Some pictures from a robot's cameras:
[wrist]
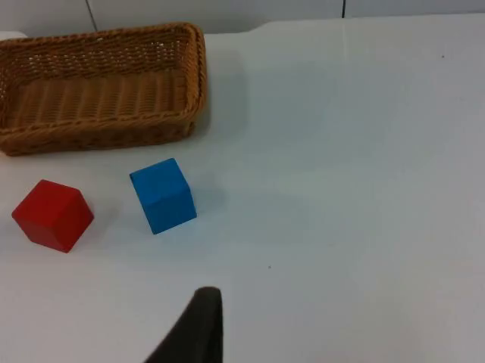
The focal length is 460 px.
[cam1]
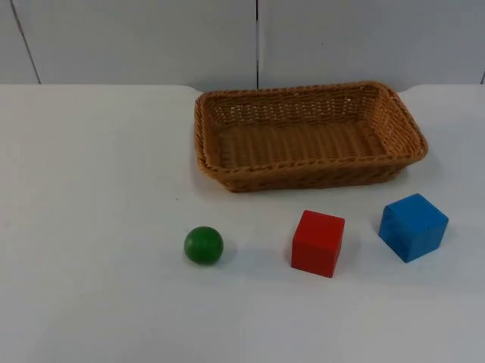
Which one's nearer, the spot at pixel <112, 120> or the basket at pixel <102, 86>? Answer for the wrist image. The spot at pixel <112, 120> is closer to the camera.
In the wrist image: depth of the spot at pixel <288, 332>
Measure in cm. Approximately 40.4 centimetres.
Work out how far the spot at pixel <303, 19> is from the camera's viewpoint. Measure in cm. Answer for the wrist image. The depth is 73.7 centimetres.
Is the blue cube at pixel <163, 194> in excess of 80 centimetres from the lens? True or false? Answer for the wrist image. False
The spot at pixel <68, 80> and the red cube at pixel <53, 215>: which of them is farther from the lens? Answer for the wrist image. That would be the spot at pixel <68, 80>.
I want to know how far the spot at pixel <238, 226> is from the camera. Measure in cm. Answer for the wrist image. Maybe 48.3 centimetres.
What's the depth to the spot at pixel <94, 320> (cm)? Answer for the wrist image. 42.6 centimetres or so.
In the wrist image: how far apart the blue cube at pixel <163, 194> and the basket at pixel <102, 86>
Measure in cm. They're about 26.0 centimetres apart.
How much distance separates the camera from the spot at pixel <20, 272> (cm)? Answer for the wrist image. The camera is 46.6 centimetres from the spot at pixel <20, 272>.
